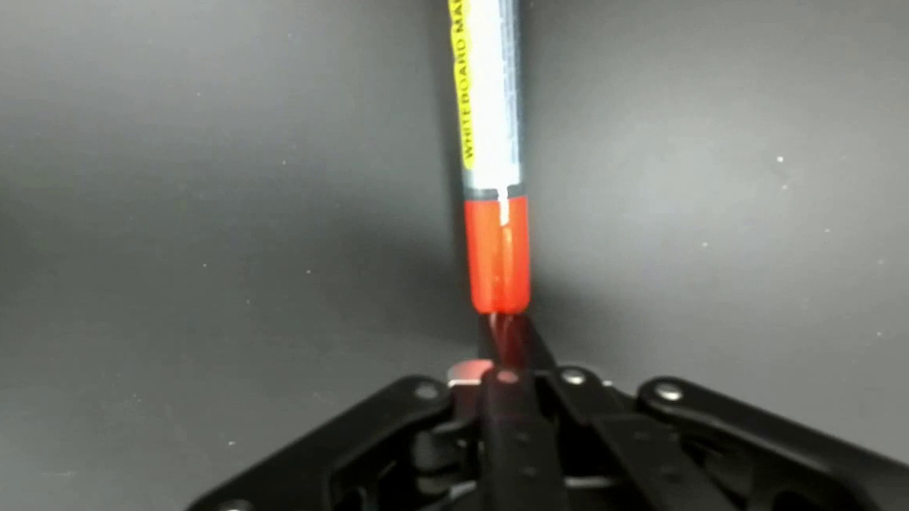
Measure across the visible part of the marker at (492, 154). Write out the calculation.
True span ≈ 1.5 cm
Opposite edges: (461, 156), (520, 153)
Apparent span = sqrt((520 - 461)^2 + (156 - 153)^2) = 59 px
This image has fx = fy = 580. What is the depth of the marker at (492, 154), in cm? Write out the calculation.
Distance from the camera = focal length * true span / apparent span = 580 * 1.5 / 59 = 14.7 cm
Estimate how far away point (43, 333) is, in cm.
20.0
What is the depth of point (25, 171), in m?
0.18
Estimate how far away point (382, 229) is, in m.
0.18
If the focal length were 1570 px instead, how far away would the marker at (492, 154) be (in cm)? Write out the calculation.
Distance from the camera = focal length * true span / apparent span = 1570 * 1.5 / 59 = 39.9 cm
